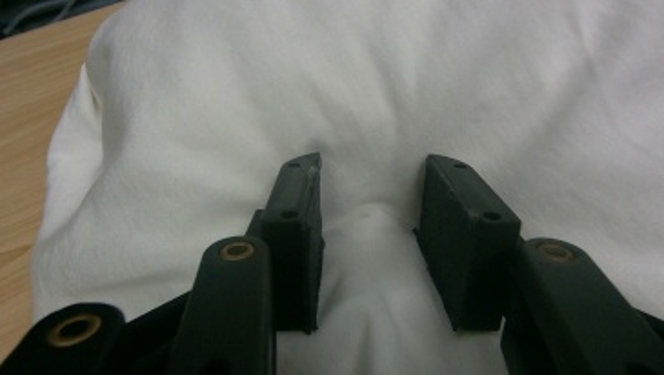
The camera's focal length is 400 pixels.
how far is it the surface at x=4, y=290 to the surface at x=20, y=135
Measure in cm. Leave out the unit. 9.8
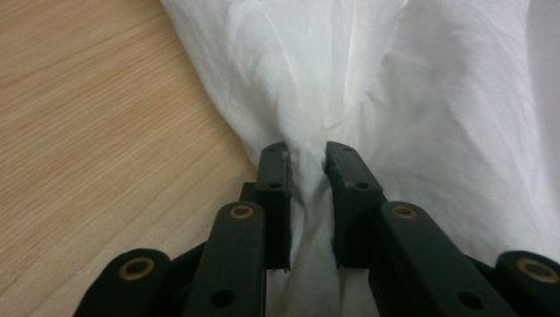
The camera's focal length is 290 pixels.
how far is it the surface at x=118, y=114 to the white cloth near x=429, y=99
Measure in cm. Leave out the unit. 16.1
